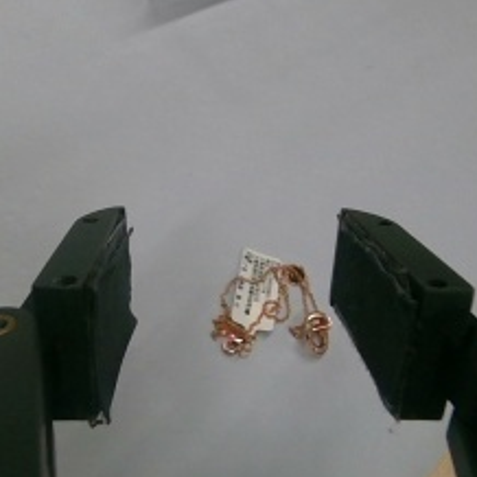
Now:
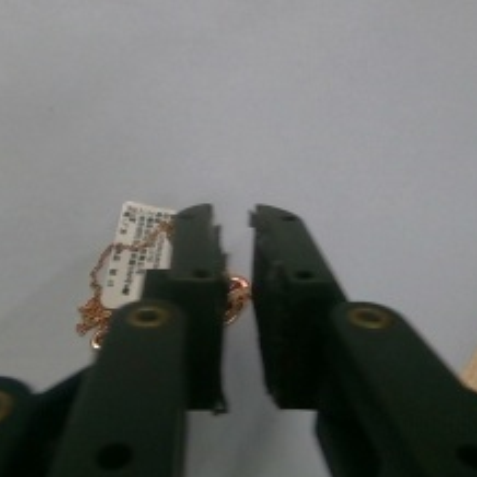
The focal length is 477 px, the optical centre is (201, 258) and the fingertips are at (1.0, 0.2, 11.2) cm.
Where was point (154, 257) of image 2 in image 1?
[266, 290]
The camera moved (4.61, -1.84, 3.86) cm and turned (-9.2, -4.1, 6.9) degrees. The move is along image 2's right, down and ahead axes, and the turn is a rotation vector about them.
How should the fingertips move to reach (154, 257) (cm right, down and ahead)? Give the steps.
Match in image 1: (266, 290)
Lens distortion: small
Without the rotation = (266, 290) rotated by (9.2, 4.1, -6.9) degrees = (300, 203)
Shift in x = 300 - 154 = 146 px
Pixels from centre = 300 - 201 = 99 px
Depth = (focal length × move right - pixels from centre × move ahead) / shift = (477 × 4.61 - 99 × 3.86) / 146 = (2198.97 - 382.14) / 146 = 1816.83 / 146 = 12.4 cm
Right of the camera = (x - centre x) × depth / focal length = (154 - 201) × 12.4 / 477 = -1.2 cm
Down from the camera = (y - centre y) × depth / focal length = (257 - 258) × 12.4 / 477 = 0.0 cm
From the fingertips = (right, down, depth) - fingertips = (-1.2, 0.0, 12.4) - (1.0, 0.2, 11.2) = (-2.2, -0.2, 1.2) cm
Between the fingers? maybe
